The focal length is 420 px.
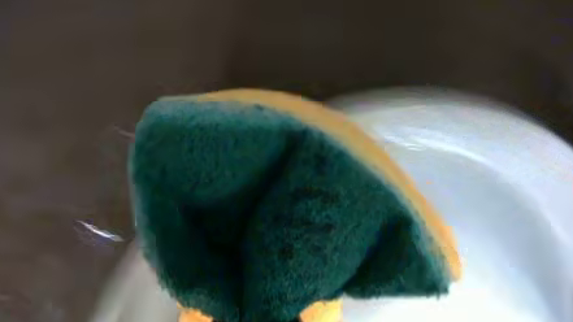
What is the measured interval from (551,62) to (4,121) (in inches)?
7.23

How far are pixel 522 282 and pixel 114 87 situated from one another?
0.17 meters

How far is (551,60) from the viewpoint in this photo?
158 mm

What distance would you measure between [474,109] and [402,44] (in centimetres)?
3.6

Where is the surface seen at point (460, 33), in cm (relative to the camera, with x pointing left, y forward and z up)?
(-5.9, 14.8, 4.3)

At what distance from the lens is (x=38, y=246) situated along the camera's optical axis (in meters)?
0.12

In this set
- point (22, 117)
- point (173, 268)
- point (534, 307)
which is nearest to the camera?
point (173, 268)

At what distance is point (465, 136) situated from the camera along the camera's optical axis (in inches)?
6.05

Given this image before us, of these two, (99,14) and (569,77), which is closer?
(99,14)

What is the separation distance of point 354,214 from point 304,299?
0.063 ft

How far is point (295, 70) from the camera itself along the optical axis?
5.32 inches

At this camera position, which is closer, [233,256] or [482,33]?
[233,256]

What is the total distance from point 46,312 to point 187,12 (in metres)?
0.10

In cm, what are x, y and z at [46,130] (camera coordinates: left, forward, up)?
(7.0, 11.9, 0.9)

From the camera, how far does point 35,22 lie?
0.11 m

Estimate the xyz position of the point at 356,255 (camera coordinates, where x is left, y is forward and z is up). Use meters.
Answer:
(-0.014, 0.086, -0.019)

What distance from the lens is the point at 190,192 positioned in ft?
0.28

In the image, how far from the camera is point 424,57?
0.15 metres

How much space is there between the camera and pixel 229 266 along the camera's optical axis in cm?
8.7

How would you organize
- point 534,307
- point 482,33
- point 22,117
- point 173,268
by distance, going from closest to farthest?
point 173,268, point 22,117, point 482,33, point 534,307

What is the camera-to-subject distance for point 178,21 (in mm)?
124

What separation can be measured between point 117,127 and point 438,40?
0.356ft

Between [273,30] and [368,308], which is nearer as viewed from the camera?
[273,30]
